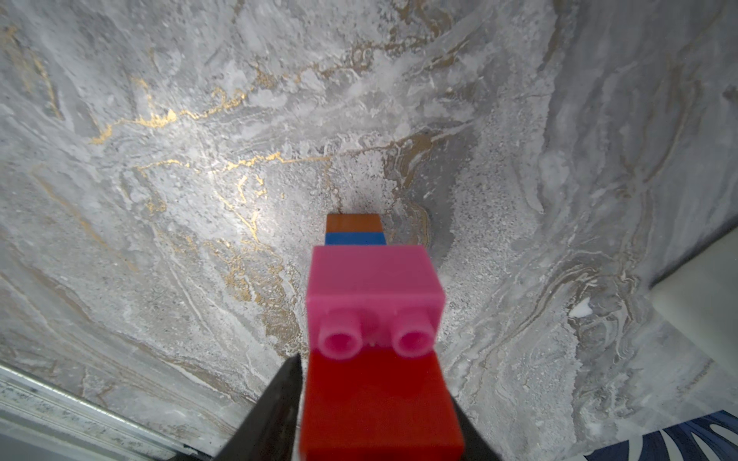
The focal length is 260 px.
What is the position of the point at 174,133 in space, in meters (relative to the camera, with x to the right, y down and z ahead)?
(-0.090, -0.042, 0.127)

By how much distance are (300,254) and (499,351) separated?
0.647 feet

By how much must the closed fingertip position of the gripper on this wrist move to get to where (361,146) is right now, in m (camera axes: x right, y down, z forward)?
(0.001, -0.090, 0.041)

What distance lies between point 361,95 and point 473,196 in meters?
0.085

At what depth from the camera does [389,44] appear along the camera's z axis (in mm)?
116

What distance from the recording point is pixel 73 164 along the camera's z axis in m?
0.130

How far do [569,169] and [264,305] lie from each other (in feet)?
0.694

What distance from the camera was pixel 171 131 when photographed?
0.414 ft

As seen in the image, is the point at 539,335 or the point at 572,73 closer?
the point at 572,73

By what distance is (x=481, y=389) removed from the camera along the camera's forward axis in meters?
0.260

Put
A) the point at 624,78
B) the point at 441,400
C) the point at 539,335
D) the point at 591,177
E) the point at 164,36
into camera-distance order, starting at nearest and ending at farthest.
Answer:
the point at 441,400 < the point at 164,36 < the point at 624,78 < the point at 591,177 < the point at 539,335

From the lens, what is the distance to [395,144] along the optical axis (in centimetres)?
13.7

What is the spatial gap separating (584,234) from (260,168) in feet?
0.695

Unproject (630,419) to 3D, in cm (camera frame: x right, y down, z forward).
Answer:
(33.2, 22.0, 31.4)

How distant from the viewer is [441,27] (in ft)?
0.373

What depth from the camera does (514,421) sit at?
0.297 m

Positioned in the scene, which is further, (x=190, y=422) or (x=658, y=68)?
(x=190, y=422)

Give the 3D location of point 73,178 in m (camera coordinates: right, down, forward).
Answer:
(-0.147, -0.023, 0.133)

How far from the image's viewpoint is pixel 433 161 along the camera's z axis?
5.62 inches

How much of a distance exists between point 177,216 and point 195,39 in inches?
3.40

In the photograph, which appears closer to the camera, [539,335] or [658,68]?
[658,68]

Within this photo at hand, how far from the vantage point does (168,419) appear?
9.75 inches

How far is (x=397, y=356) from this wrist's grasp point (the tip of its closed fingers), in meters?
0.039

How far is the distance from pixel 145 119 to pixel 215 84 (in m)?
0.039

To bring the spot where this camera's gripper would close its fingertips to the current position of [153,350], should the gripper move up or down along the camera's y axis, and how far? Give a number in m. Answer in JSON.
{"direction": "down", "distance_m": 0.040}

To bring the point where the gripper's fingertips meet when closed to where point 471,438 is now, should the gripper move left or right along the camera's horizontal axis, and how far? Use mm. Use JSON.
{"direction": "right", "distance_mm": 26}

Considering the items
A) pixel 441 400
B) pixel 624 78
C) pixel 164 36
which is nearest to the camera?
pixel 441 400
